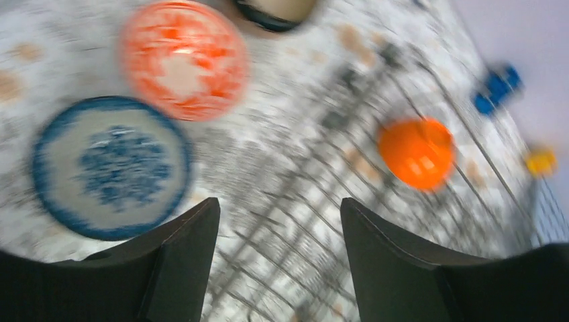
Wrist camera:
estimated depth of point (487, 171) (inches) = 22.8
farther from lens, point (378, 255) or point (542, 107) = point (542, 107)
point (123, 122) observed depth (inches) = 10.3
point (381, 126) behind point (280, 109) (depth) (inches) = 3.0
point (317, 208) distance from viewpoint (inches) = 15.8
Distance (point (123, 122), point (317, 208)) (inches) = 10.1
